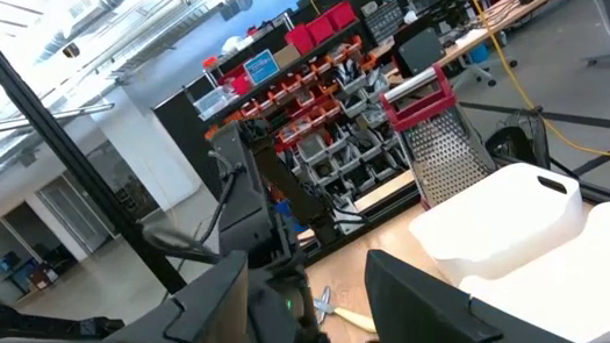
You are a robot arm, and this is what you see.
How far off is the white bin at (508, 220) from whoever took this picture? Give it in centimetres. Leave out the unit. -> 51.6
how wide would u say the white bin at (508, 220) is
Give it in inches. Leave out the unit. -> 7.9
